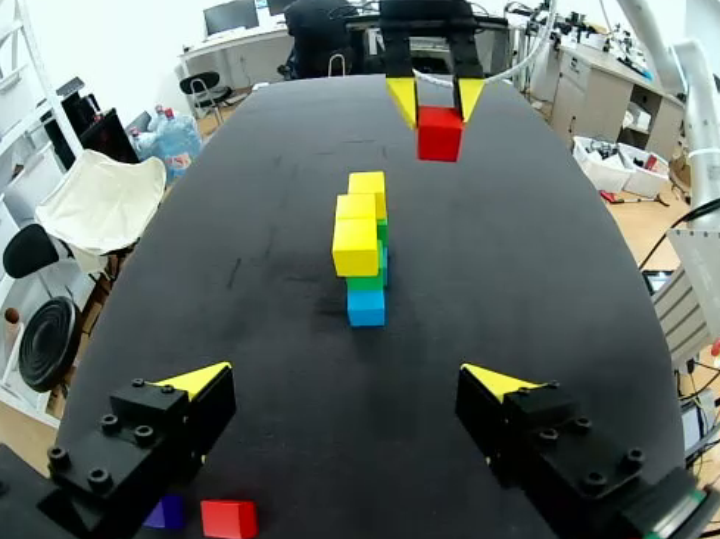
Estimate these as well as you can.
Q1. Is the yellow cube at pixel (354,234) less broad than 1.8 centimetres?
A1. No.

Q2. Looking through the camera, how would the red cube at pixel (439,124) have to move, left/right, up/down and forward/back, to end up at the blue cube at pixel (364,304)?
A2. Left: 4.8 centimetres / down: 12.9 centimetres / forward: 6.0 centimetres.

Q3. Image-space vertical direction needed to move the yellow cube at pixel (354,234) onto the red cube at pixel (439,124): up or down?
A3. Up.

